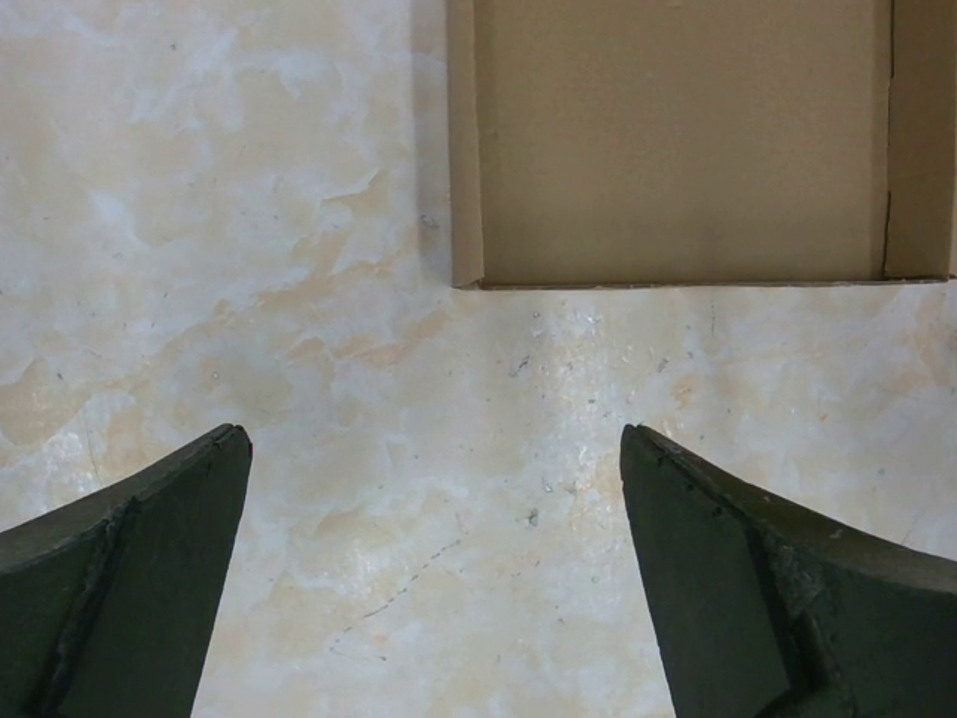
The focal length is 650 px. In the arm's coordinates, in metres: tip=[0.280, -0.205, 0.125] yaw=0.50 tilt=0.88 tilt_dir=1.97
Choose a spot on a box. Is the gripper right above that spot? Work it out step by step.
Box: at (700, 141)
Going straight down, the gripper lands at: (397, 409)
Gap right in the image ~ 0.126 m
Gap up in the image ~ 0.112 m
Image right, in the arm's axes = (cos(yaw), sin(yaw)) = (cos(0.50), sin(0.50)) = (0.878, 0.479)
Image up, in the arm's axes = (-sin(yaw), cos(yaw)) = (-0.479, 0.878)
Move = gap right * image right + gap up * image up = 0.126 * (0.878, 0.479) + 0.112 * (-0.479, 0.878) = (0.057, 0.159) m
New position = tip + move = (0.280, -0.205) + (0.057, 0.159) = (0.337, -0.046) m
Distance to move = sqrt(0.057**2 + 0.159**2) = 0.169 m
Lined up (within 0.02 m)? 0.169 >= 0.02, so no
